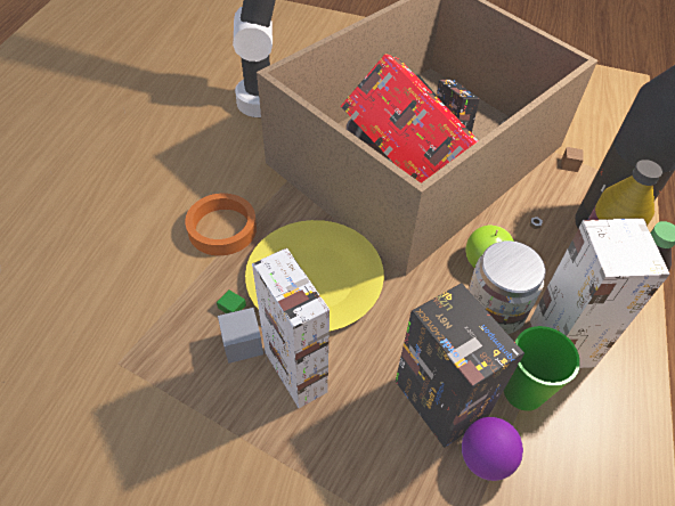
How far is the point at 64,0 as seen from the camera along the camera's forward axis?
1217mm

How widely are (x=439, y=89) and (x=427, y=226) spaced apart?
263 millimetres

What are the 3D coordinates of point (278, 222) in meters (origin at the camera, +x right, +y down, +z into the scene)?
(-0.085, -0.044, 0.882)

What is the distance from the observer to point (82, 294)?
800mm

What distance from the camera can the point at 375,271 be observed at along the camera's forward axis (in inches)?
32.12

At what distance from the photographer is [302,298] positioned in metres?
0.579

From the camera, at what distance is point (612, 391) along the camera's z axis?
728mm

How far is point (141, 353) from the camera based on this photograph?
749 millimetres

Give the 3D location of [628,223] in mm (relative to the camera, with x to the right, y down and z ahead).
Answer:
(313, -31, 624)

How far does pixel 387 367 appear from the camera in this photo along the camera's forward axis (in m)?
0.743

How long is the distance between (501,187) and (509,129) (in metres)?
0.141

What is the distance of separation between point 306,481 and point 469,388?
223mm

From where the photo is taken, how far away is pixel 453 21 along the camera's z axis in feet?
3.341

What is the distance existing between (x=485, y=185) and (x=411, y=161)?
0.122 m

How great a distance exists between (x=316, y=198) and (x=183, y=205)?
0.643 ft

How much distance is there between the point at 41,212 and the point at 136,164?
0.493 feet

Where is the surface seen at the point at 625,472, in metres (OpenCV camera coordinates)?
(0.331, 0.252, 0.667)

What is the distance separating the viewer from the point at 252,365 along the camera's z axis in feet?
2.434
